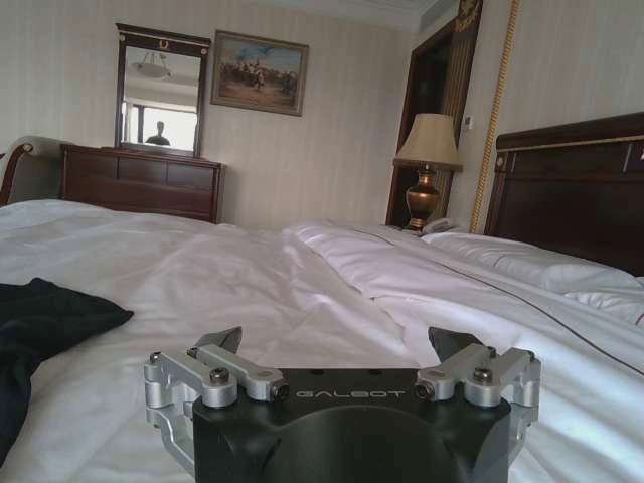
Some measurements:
Question: How far does the camera sit from the point at column 272, row 222?
Answer: 3.70 meters or so.

Question: If I'm looking through this camera, how far away is the point at column 508, row 269?
Answer: 1.28 meters from the camera.

Question: Is the point at column 296, row 189 at a shallower depth than the point at column 435, row 165? Reply YES or NO.
Answer: NO

Question: Is the point at column 571, row 331 more in the foreground than the point at column 364, row 237? Reply YES or NO.
Answer: YES

Question: distance camera the point at column 164, row 166
Answer: The depth is 3.01 meters.

